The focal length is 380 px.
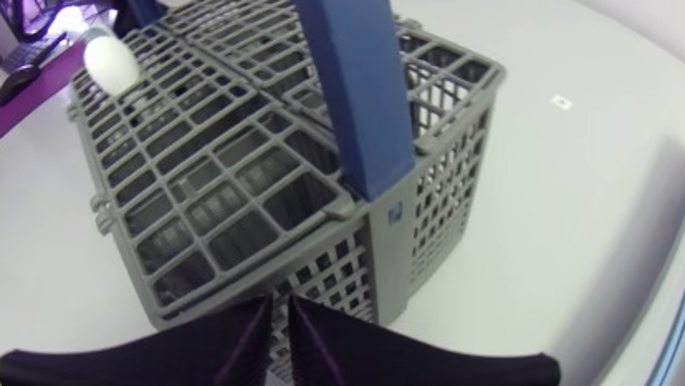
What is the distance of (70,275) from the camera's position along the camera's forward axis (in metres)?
0.243

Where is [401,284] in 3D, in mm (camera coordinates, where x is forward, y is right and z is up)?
(162, 27, -40)

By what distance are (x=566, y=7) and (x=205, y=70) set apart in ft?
1.618

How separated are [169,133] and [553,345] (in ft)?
0.712

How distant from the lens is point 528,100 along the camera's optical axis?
0.968 feet

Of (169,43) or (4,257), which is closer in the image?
(169,43)

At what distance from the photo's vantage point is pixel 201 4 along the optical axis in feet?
0.726

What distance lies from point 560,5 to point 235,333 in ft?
1.810

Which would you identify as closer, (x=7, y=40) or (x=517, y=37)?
(x=517, y=37)

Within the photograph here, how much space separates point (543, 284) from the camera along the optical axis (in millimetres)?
195

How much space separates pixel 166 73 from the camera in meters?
0.169

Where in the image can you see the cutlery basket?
(250, 174)

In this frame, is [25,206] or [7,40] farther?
[7,40]

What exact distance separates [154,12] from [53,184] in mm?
249

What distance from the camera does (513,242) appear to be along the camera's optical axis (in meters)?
0.215

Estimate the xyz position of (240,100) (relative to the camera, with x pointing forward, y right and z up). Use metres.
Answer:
(0.146, -0.041, 0.038)

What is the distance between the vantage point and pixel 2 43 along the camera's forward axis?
8.638 feet

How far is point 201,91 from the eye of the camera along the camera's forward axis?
0.152 m
